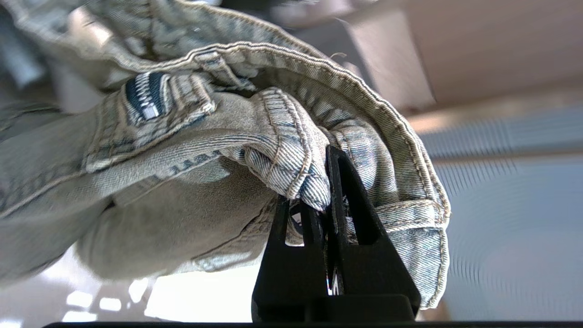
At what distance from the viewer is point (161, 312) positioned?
0.608 metres

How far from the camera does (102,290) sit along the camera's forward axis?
0.557 metres

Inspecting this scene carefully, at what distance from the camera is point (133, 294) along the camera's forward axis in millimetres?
584

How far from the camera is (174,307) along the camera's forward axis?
0.623m

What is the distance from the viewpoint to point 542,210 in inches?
25.12

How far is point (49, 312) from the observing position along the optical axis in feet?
1.673

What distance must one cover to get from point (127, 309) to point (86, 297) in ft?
0.252

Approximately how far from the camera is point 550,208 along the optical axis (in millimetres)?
624

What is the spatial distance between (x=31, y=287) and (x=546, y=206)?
1021 millimetres

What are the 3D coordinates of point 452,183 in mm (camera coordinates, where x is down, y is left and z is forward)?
(47, -422, 771)

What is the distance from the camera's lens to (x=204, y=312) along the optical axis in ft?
2.171

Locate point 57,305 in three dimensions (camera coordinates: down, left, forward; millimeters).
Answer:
(250, 421, 516)

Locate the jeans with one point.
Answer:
(219, 137)
